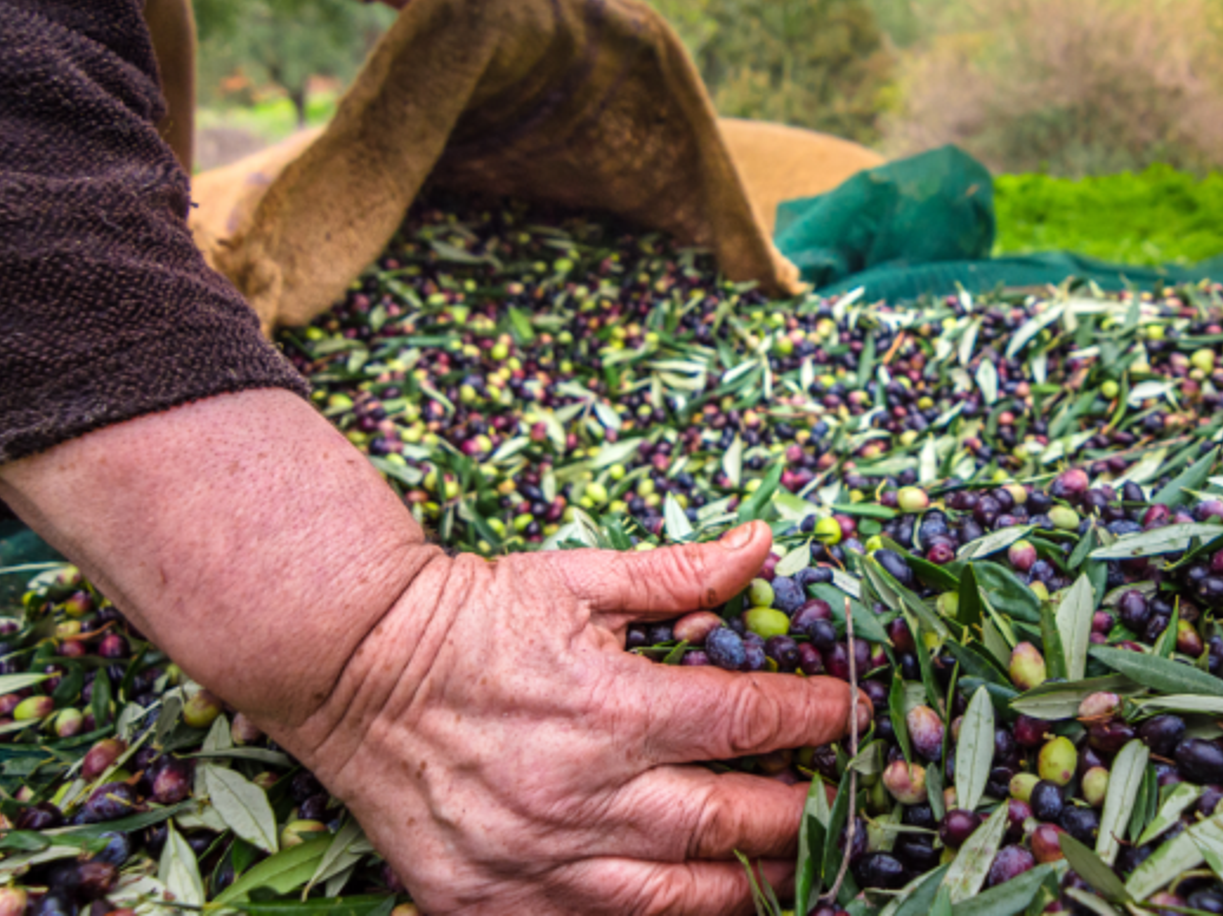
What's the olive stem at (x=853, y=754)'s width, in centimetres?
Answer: 0.2 centimetres
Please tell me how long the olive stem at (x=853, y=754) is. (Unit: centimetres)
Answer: 9.2 centimetres
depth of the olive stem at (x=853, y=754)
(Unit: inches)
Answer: 10.9 inches
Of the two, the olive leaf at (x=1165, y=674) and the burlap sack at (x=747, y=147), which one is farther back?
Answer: the burlap sack
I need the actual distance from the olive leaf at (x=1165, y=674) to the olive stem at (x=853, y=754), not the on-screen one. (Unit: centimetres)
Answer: 10.0 centimetres
